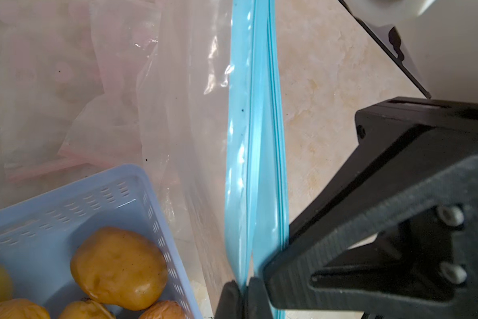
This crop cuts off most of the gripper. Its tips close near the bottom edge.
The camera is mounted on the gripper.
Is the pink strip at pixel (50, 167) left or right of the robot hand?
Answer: left
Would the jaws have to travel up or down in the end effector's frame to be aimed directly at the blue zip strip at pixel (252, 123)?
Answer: up
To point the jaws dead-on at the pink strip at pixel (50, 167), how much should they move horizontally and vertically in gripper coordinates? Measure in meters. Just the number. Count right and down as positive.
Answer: [-0.208, 0.067]
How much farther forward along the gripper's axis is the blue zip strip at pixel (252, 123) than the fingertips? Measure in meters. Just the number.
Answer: 0.011
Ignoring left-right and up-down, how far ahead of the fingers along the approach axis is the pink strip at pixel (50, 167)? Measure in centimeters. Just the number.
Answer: 19.4
